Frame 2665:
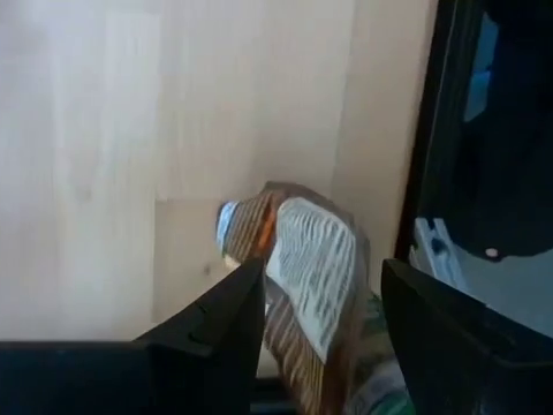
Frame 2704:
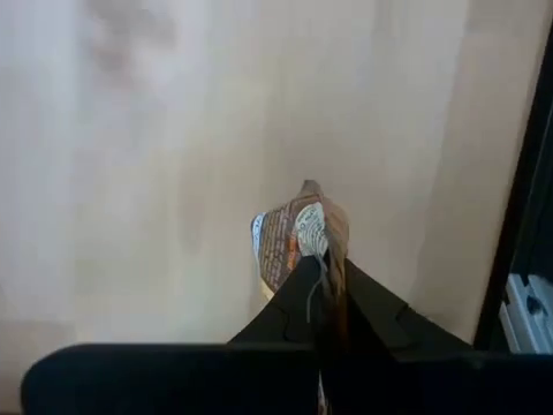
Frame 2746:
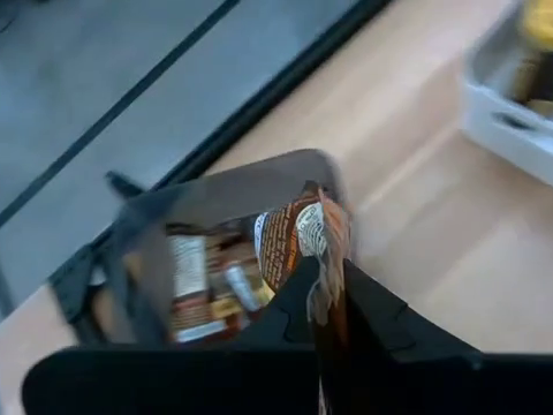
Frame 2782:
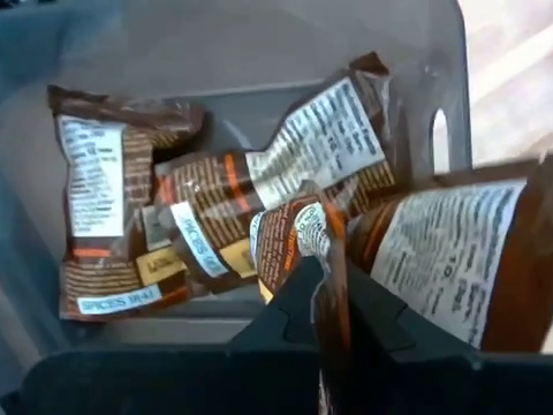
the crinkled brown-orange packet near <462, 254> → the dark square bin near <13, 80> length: 23.7 cm
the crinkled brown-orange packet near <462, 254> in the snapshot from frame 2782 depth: 8.4 cm
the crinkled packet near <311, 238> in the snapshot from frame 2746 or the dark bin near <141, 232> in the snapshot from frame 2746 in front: The crinkled packet
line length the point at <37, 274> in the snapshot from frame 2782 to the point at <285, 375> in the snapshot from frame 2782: 22.6 cm
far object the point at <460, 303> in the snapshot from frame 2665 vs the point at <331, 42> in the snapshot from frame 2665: The point at <331, 42> in the snapshot from frame 2665
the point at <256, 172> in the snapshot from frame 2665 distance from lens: 20.3 cm
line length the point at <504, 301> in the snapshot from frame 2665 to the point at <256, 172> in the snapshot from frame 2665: 20.2 cm
